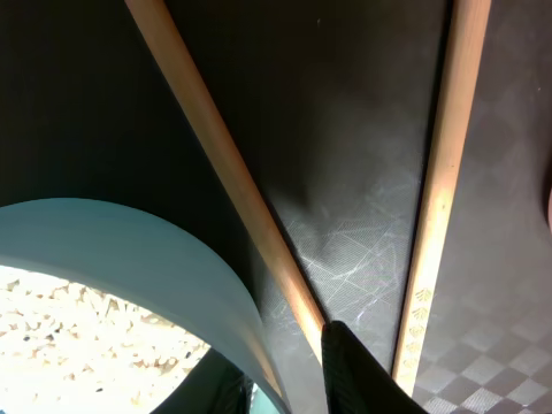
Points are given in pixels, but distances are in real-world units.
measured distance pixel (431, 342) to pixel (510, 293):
3 cm
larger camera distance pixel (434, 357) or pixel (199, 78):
Pixel (434, 357)
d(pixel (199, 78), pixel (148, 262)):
4 cm
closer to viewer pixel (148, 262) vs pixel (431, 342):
Pixel (148, 262)
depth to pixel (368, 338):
12 cm
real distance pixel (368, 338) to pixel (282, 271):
4 cm
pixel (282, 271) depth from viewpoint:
11 cm
